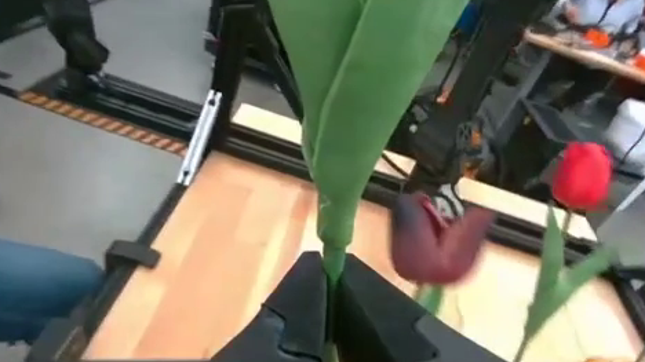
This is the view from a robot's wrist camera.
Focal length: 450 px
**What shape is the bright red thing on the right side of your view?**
It is a rounded, egg-like cup shape.

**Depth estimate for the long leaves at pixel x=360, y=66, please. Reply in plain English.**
Approximately 0.07 m.

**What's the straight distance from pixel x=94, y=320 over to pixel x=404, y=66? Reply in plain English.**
They're about 0.48 m apart.

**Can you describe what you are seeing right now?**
My black gripper is holding a green stem with large leaves above a light wooden tabletop with black rails, with red tulips to the right and a workshop behind.

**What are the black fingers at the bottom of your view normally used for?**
They are used for grasping and holding objects.

